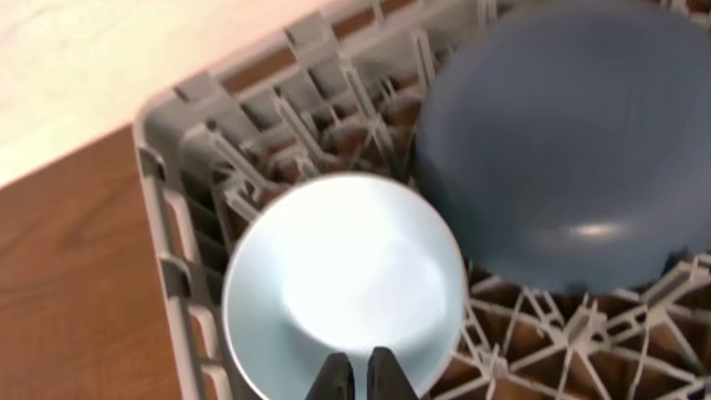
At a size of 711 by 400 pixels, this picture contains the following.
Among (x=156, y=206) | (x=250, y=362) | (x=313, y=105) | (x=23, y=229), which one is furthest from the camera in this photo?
(x=23, y=229)

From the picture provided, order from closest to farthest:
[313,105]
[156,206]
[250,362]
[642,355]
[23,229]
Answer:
[250,362], [642,355], [156,206], [313,105], [23,229]

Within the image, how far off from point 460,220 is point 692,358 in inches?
6.25

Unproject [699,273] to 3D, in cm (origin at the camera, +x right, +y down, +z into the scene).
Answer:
(19.6, 4.2, 27.4)

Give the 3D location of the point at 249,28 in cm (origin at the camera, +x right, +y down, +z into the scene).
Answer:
(-9.9, -16.1, 46.4)

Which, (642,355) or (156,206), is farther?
(156,206)

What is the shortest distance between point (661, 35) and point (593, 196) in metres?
0.099

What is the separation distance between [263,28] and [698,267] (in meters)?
0.397

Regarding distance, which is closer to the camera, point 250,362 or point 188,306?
point 250,362

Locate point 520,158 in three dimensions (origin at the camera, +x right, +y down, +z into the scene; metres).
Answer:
(0.091, -0.023, 0.269)

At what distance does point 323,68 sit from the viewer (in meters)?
0.390

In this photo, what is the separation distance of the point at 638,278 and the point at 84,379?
16.59 inches

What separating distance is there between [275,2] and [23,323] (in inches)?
14.73

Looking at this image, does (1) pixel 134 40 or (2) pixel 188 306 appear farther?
(1) pixel 134 40

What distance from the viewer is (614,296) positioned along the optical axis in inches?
12.09

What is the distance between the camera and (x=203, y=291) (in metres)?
0.329

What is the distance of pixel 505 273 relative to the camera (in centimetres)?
28.6

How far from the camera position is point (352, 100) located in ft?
1.369

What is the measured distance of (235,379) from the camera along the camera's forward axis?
0.312m

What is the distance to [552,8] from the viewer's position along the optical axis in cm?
30.2

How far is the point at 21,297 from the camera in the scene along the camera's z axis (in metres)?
0.461

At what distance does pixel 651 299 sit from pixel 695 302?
1.10 inches

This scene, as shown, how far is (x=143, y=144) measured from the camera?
1.181 feet
